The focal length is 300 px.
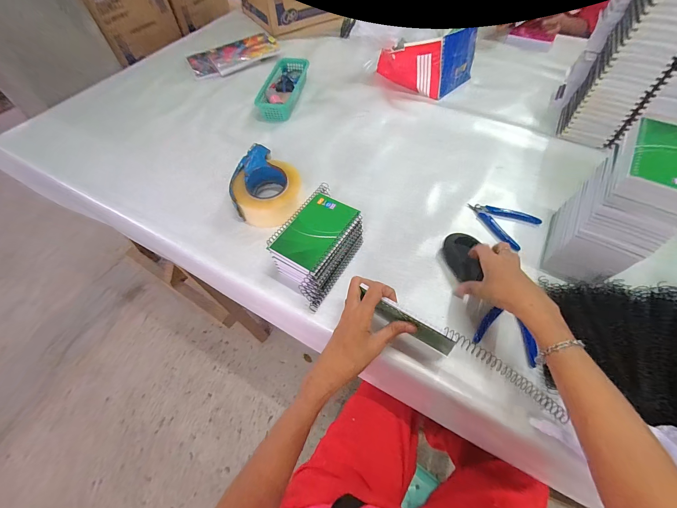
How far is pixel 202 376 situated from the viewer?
1.142 metres

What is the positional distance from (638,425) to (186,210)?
69.9 cm

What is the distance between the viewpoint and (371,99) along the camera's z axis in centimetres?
74.2

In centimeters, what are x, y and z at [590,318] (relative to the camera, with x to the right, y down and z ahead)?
(34.9, 8.9, 41.3)

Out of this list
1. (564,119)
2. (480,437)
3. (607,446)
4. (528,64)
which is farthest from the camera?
(528,64)

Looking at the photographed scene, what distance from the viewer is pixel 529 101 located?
732mm

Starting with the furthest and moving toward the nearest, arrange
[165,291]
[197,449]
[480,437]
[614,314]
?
[165,291] > [197,449] > [480,437] > [614,314]

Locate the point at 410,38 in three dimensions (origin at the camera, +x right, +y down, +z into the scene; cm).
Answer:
(16.7, -49.8, 69.0)

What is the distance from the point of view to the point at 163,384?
1.118 m

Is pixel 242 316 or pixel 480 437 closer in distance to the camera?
pixel 480 437

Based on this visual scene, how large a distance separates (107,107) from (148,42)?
45.1cm

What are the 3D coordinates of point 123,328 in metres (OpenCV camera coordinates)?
(-0.863, 0.297, 1.199)

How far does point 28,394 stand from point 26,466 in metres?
0.239

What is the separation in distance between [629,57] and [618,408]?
59.4 cm

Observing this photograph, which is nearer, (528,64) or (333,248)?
(333,248)

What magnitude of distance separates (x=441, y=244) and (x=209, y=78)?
0.759m

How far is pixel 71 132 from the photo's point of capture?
66.3cm

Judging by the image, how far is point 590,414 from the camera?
0.276 meters

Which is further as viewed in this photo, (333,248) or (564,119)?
(564,119)

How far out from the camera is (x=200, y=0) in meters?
1.044

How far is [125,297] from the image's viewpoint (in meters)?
1.284

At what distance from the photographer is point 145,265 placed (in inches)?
47.12

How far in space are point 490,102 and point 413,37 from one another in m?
0.241
